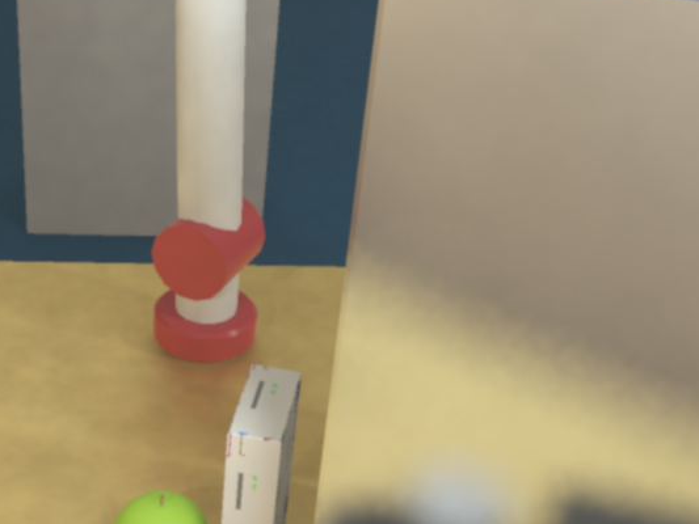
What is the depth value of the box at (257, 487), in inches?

33 in.

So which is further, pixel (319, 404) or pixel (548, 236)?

Pixel (319, 404).

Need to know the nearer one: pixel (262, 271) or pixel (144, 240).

Pixel (262, 271).

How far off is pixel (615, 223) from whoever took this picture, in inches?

24 in.

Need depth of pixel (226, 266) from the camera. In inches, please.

44 in.

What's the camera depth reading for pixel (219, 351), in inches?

47 in.

